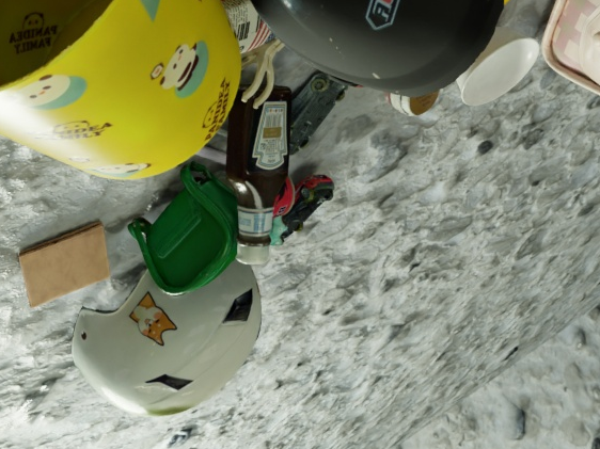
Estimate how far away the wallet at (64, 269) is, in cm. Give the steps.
Endpoints: (23, 280), (106, 247)
True size: about 10.4 cm
Size in the image = sqrt((106 - 23)^2 + (280 - 247)^2) = 89 px
Focal length: about 980 px
Distance from the camera = focal length * true size / size in the image = 980 * 10.4 / 89 = 114.5 cm
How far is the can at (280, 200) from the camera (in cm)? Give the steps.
Endpoints: (232, 190), (295, 186)
True size: about 7.7 cm
Size in the image = sqrt((295 - 232)^2 + (190 - 186)^2) = 63 px
Distance from the camera = focal length * true size / size in the image = 980 * 7.7 / 63 = 119.8 cm
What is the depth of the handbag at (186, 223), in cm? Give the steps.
Endpoints: (232, 190), (151, 276)
True size: about 13.7 cm
Size in the image = sqrt((232 - 151)^2 + (276 - 190)^2) = 118 px
Distance from the camera = focal length * true size / size in the image = 980 * 13.7 / 118 = 113.8 cm
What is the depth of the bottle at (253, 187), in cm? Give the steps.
Endpoints: (270, 92), (265, 262)
True size: about 18.5 cm
Size in the image = sqrt((270 - 265)^2 + (262 - 92)^2) = 170 px
Distance from the camera = focal length * true size / size in the image = 980 * 18.5 / 170 = 106.6 cm
